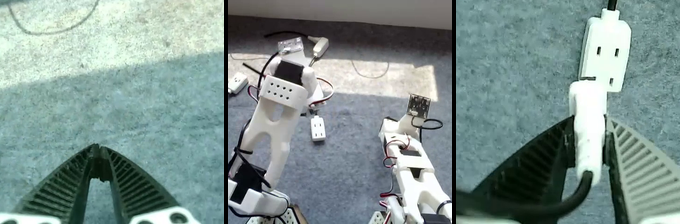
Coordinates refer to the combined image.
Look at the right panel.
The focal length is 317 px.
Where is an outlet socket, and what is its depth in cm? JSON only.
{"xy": [605, 53], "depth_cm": 20.7}
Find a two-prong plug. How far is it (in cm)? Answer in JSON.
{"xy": [588, 132], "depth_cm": 11.7}
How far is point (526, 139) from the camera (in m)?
0.251
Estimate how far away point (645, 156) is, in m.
0.103
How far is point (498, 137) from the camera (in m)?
0.248
